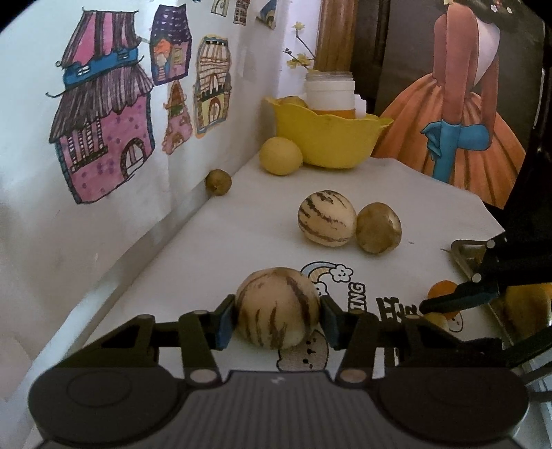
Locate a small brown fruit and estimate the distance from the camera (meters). (218, 182), 0.275 meters
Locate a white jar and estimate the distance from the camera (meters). (329, 91), 0.340 meters
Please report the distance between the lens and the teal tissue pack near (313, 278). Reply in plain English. This photo doesn't show any teal tissue pack.
